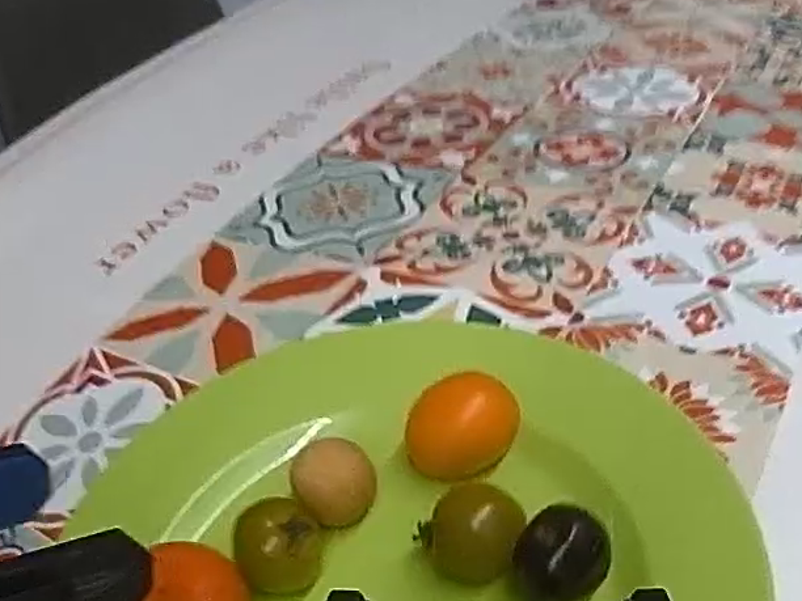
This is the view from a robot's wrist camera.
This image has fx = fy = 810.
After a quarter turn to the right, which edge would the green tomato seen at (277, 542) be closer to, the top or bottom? top
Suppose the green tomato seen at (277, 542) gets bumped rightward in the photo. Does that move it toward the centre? yes
